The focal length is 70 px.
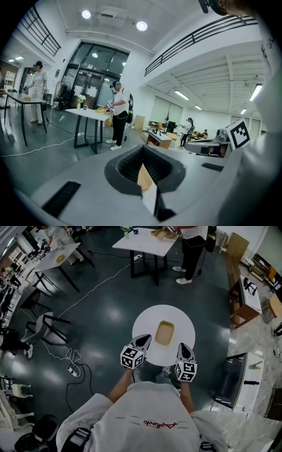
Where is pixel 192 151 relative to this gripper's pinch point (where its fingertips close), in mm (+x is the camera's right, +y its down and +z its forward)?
(140, 61, 41)

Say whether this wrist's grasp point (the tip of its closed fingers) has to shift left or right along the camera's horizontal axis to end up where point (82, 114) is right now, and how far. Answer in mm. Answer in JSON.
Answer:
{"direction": "left", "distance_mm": 906}

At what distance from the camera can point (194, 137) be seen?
446.4cm

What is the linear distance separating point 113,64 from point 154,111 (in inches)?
155.43

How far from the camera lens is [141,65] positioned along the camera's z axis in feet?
11.98

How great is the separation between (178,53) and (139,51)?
3.27m

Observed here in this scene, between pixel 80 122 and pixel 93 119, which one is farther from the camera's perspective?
pixel 93 119

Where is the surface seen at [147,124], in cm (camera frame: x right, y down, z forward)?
(31.8, 84.5, 429.5)

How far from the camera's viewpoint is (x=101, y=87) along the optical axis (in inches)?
126.54

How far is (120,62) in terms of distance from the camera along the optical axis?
3.42m

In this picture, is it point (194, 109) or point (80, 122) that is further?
point (194, 109)

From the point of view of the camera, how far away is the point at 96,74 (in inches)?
116.96

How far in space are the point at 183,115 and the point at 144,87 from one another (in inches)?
180.60

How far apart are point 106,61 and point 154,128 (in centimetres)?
521.1

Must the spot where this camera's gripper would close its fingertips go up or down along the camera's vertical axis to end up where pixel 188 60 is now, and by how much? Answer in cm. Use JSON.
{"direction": "up", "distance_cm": 124.7}

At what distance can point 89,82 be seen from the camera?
2.87 metres

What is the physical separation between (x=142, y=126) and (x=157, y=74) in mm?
3020

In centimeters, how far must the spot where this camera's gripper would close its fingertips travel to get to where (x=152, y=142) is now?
204.8

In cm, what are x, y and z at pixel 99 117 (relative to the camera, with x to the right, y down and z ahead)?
(-66.5, 8.5, 94.5)

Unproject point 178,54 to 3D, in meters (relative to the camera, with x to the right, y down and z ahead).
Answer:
(1.009, -1.563, 1.341)

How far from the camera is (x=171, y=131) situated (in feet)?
16.05

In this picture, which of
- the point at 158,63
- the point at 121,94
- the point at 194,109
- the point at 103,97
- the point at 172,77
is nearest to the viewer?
the point at 121,94

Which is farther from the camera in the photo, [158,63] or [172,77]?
[158,63]

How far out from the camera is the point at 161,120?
479.1 cm

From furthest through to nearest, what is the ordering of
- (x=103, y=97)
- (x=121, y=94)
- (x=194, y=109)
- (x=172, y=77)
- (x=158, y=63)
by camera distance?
1. (x=194, y=109)
2. (x=103, y=97)
3. (x=158, y=63)
4. (x=172, y=77)
5. (x=121, y=94)

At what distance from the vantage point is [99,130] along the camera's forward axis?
201.5 centimetres

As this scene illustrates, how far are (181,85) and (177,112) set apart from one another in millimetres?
3358
